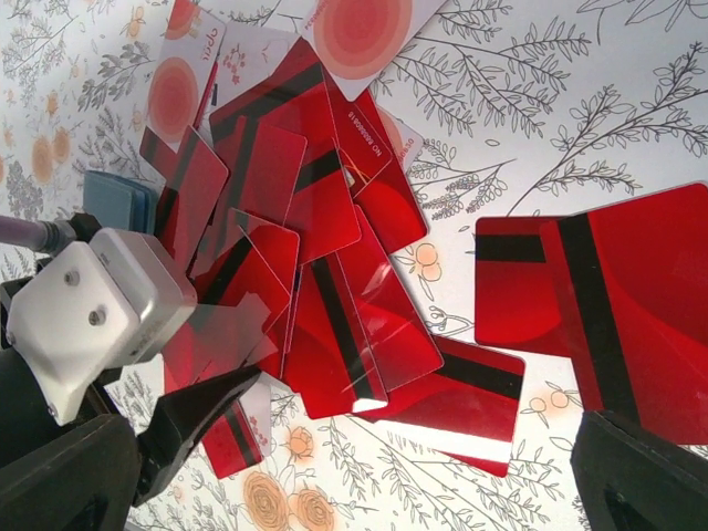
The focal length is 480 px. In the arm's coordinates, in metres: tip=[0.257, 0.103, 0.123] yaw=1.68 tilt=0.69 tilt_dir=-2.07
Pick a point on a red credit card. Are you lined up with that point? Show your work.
Red credit card: at (666, 367)
Where the gripper would land if it went straight down: (527, 337)
Gap right in the picture ≈ 0.047 m
Gap up in the picture ≈ -0.005 m
Picture right, in the arm's axes = (cos(yaw), sin(yaw)) = (cos(1.68), sin(1.68)) = (-0.109, 0.994)
Picture up, in the arm's axes = (-sin(yaw), cos(yaw)) = (-0.994, -0.109)
Move = gap right · picture right + gap up · picture up = 0.047 · (-0.109, 0.994) + (-0.005) · (-0.994, -0.109) = (0.000, 0.047) m
Goal = tip + move = (0.257, 0.103) + (0.000, 0.047) = (0.257, 0.150) m
Length of the move = √(0.000² + 0.047²) = 0.047 m
Lined up (within 0.02 m)? 0.047 ≥ 0.02, so no
